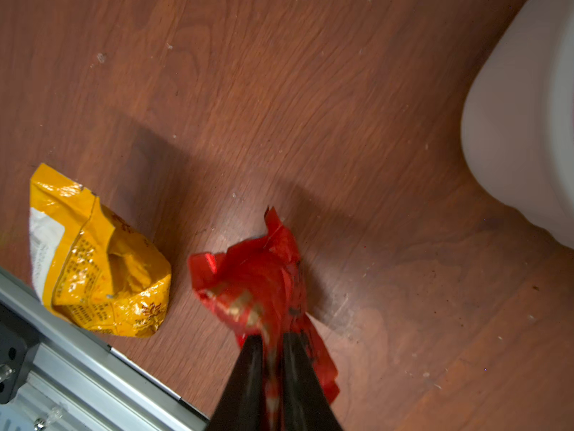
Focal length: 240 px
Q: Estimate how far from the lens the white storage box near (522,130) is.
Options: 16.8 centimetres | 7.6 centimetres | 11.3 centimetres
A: 7.6 centimetres
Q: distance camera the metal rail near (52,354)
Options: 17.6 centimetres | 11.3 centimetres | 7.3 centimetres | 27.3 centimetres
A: 17.6 centimetres
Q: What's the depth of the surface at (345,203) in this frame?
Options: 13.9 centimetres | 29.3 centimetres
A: 13.9 centimetres
